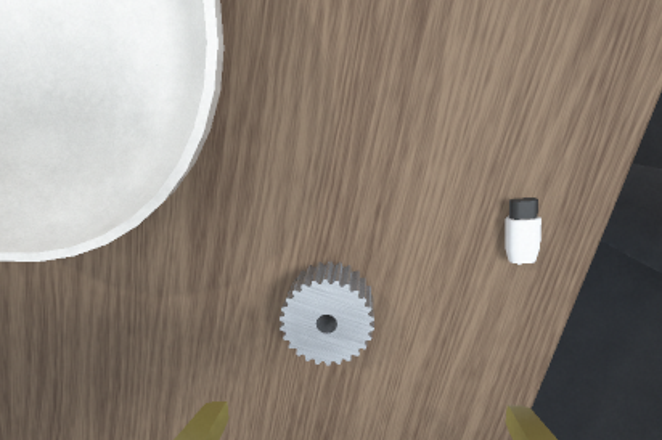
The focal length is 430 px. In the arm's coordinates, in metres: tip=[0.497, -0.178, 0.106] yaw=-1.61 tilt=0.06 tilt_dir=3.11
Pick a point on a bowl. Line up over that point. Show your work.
Bowl: pixel (71, 90)
Going straight down, the gripper lands at: (366, 267)
Offset right in the picture ≈ -0.116 m
Offset up in the picture ≈ 0.075 m
Picture right, in the arm's axes = (cos(yaw), sin(yaw)) = (cos(-1.61), sin(-1.61)) = (-0.039, -0.999)
Picture up, in the arm's axes = (-sin(yaw), cos(yaw)) = (0.999, -0.039)
Move = offset right × picture right + offset up × picture up = -0.116 × (-0.039, -0.999) + 0.075 × (0.999, -0.039) = (0.079, 0.113) m
New position = tip + move = (0.497, -0.178) + (0.079, 0.113) = (0.576, -0.065) m
Length of the move = √(0.079² + 0.113²) = 0.138 m
Already lined up (within 0.02 m)? 0.138 ≥ 0.02, so no
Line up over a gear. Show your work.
Gear: pixel (328, 301)
Going straight down, the gripper lands at: (366, 267)
Offset right in the picture ≈ -0.015 m
Offset up in the picture ≈ -0.007 m
Picture right, in the arm's axes = (cos(yaw), sin(yaw)) = (cos(-1.61), sin(-1.61)) = (-0.039, -0.999)
Picture up, in the arm's axes = (-sin(yaw), cos(yaw)) = (0.999, -0.039)
Move = offset right × picture right + offset up × picture up = -0.015 × (-0.039, -0.999) + (-0.007) × (0.999, -0.039) = (-0.006, 0.015) m
New position = tip + move = (0.497, -0.178) + (-0.006, 0.015) = (0.491, -0.163) m
Length of the move = √((-0.006)² + 0.015²) = 0.016 m
Already lined up (within 0.02 m)? 0.016 < 0.02, so yes
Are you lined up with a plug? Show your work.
Plug: pixel (523, 230)
Going straight down, the gripper lands at: (366, 267)
Offset right in the picture ≈ 0.063 m
Offset up in the picture ≈ 0.019 m
Picture right, in the arm's axes = (cos(yaw), sin(yaw)) = (cos(-1.61), sin(-1.61)) = (-0.039, -0.999)
Picture up, in the arm's axes = (-sin(yaw), cos(yaw)) = (0.999, -0.039)
Move = offset right × picture right + offset up × picture up = 0.063 × (-0.039, -0.999) + 0.019 × (0.999, -0.039) = (0.017, -0.064) m
New position = tip + move = (0.497, -0.178) + (0.017, -0.064) = (0.514, -0.242) m
Length of the move = √(0.017² + (-0.064)²) = 0.066 m
Lined up (within 0.02 m)? 0.066 ≥ 0.02, so no
